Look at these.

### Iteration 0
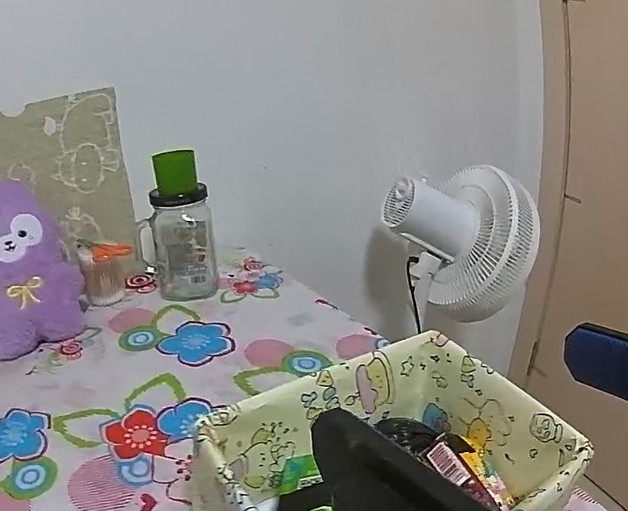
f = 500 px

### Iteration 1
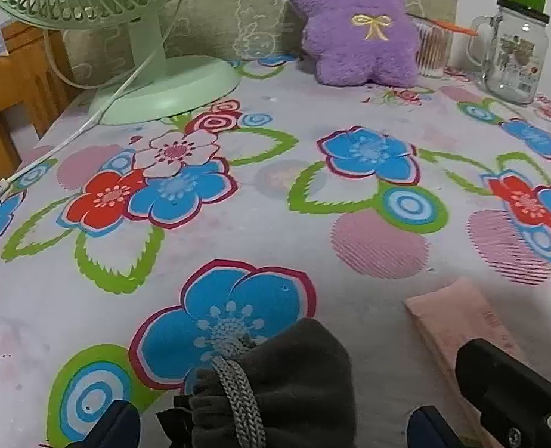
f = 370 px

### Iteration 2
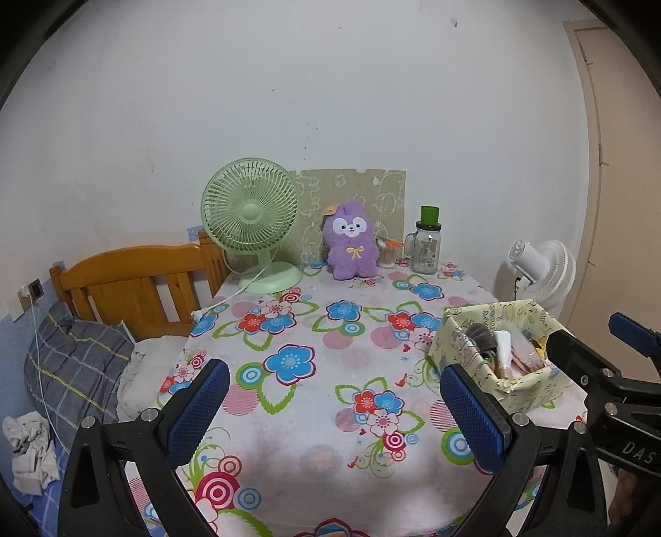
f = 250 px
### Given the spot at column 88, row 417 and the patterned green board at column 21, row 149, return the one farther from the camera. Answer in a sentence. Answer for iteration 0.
The more distant is the patterned green board at column 21, row 149.

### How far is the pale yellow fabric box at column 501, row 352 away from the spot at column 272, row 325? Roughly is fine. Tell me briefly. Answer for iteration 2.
Estimated: 41 cm.


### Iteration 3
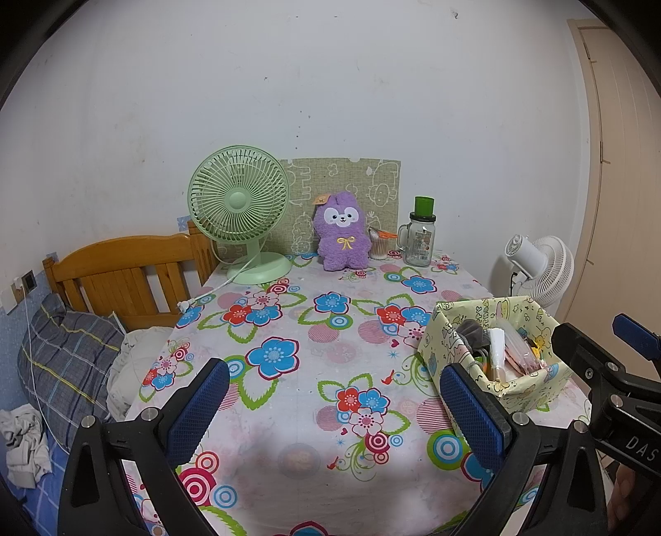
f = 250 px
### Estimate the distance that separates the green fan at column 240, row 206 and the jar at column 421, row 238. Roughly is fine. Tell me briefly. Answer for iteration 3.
They're about 46 cm apart.

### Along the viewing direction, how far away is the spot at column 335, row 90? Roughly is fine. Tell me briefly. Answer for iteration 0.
Around 85 cm.

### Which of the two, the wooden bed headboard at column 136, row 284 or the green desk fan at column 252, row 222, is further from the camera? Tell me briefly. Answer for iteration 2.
The wooden bed headboard, by depth.

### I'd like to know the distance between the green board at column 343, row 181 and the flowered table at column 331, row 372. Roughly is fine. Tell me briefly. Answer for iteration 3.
Just about 54 cm.

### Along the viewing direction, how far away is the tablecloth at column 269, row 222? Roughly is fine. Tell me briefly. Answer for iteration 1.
That's 21 cm.

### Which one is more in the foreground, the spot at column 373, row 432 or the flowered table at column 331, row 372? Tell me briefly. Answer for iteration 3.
It's the spot at column 373, row 432.

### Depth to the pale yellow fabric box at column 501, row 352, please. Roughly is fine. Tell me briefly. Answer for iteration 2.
Roughly 28 cm.

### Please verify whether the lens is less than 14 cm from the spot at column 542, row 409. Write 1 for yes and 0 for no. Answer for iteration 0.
0

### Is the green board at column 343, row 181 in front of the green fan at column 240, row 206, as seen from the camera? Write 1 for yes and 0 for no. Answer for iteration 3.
0

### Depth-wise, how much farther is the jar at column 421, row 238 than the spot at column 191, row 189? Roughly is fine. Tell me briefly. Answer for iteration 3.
Just about 20 cm.

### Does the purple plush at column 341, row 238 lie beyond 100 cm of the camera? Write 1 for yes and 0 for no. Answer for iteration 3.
0

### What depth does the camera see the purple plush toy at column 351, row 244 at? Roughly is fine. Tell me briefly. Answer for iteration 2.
Estimated at 65 cm.

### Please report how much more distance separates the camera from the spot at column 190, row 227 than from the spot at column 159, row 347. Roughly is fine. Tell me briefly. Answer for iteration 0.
Roughly 8 cm farther from the camera.

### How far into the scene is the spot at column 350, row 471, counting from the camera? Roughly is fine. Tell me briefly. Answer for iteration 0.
Depth: 9 cm.

